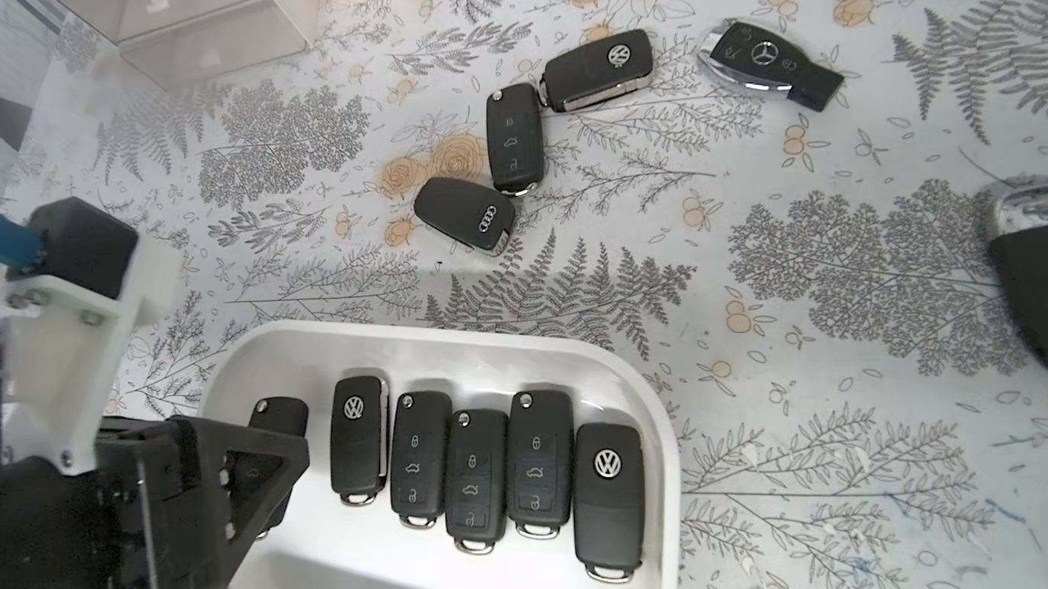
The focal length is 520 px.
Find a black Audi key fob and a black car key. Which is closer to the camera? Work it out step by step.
Black Audi key fob: at (424, 408), depth ≈ 29.1 cm
Black car key: at (608, 446), depth ≈ 25.4 cm
Comparison: 25.4 < 29.1
Closer: black car key
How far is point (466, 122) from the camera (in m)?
0.351
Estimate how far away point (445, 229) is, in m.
0.319
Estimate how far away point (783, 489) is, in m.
0.243
